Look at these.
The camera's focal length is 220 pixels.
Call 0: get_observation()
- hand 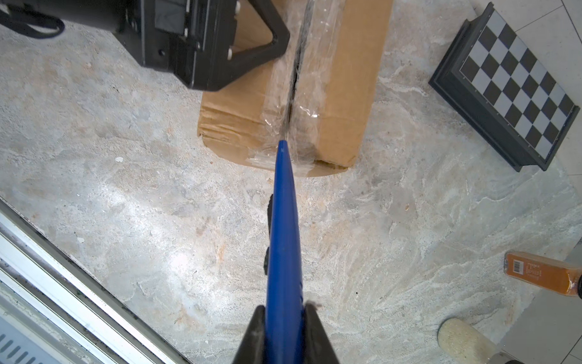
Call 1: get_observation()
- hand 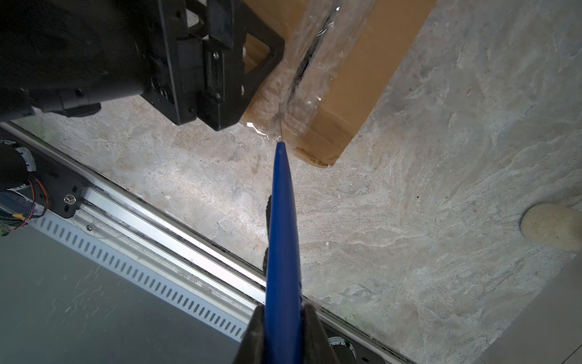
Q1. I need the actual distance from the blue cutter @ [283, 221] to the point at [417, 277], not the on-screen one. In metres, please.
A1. 0.398 m.

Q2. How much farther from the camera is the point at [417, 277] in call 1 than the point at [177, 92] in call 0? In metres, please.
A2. 0.097 m.

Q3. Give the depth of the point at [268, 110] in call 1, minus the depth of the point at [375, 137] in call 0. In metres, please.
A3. -0.174 m.

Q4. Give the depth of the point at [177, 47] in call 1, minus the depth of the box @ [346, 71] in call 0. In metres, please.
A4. -0.064 m.

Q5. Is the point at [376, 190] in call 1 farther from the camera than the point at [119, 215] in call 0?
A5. Yes.

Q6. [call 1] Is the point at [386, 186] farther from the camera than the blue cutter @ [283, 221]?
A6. Yes.

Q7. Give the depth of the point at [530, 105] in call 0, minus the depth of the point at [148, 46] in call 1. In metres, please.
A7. 0.270 m.

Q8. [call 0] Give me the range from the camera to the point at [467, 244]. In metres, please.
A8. 0.411 m.

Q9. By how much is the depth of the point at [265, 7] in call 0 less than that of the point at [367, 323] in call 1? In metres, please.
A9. 0.262 m.

